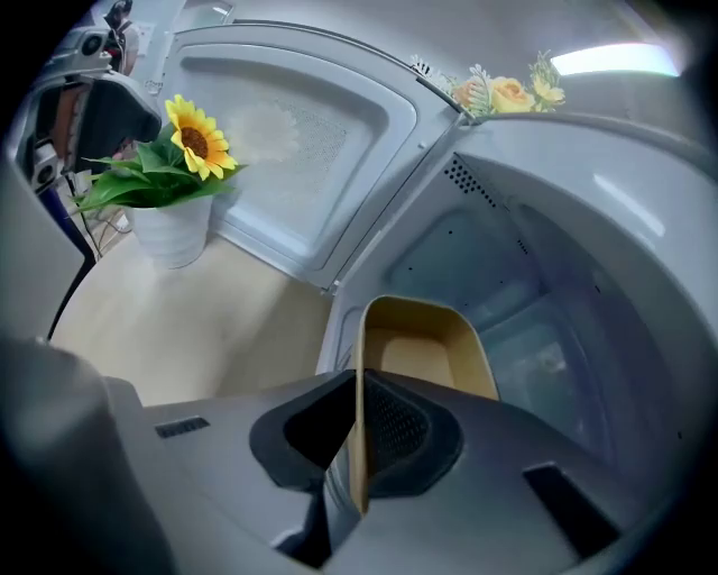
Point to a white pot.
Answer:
[168, 230]

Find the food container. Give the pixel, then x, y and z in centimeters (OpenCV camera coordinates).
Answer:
(427,348), at (6.4, 5.8, 15.0)

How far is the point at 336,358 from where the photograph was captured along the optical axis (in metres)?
0.147

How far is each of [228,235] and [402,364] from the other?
26.2cm

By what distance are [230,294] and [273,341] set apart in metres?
0.076

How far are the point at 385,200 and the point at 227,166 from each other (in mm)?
146

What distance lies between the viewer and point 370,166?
0.121m

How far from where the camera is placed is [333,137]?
11.7 cm

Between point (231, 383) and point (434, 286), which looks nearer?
point (231, 383)

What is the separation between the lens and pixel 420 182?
0.122 meters

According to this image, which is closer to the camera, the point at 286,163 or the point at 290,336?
the point at 286,163

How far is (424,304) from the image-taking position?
0.459ft

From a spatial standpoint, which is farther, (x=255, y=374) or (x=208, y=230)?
(x=208, y=230)

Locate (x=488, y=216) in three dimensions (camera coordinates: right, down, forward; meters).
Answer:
(0.122, -0.068, 0.132)

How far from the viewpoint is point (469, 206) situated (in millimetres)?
126

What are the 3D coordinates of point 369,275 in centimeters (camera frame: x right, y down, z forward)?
(1.1, -1.4, 19.4)

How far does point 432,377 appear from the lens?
13.8 cm

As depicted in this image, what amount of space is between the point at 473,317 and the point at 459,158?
0.246 meters

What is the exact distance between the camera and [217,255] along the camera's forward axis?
18.2 cm
